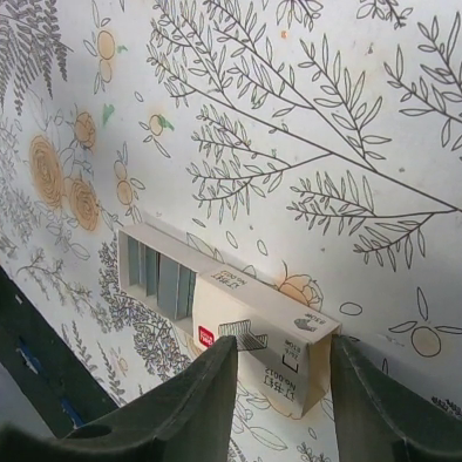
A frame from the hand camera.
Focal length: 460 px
The small white staple box at (283, 337) sits 0.2 inches from the gripper's fingertips.
